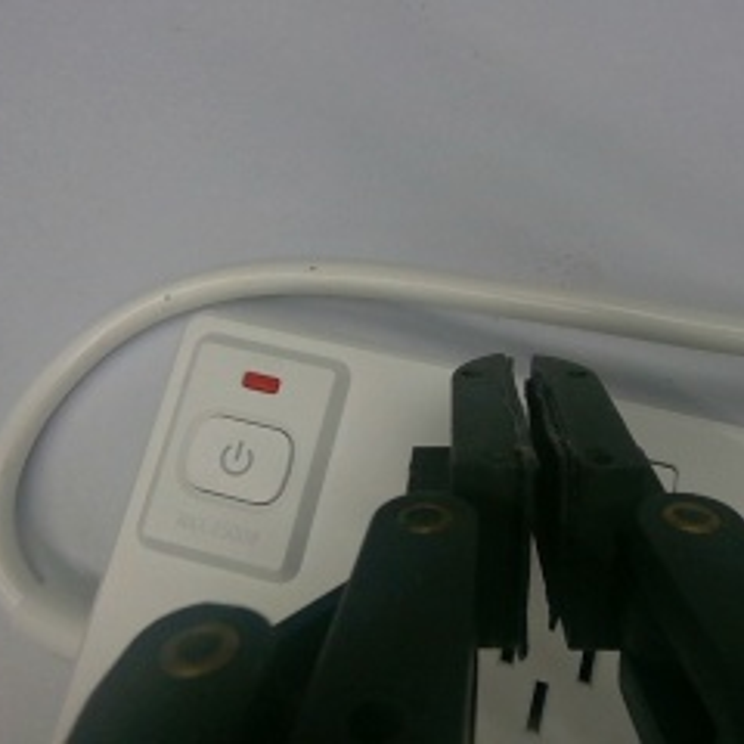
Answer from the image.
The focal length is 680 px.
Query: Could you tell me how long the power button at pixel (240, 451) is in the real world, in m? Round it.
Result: About 0.02 m.
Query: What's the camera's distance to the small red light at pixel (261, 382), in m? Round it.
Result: About 0.12 m.
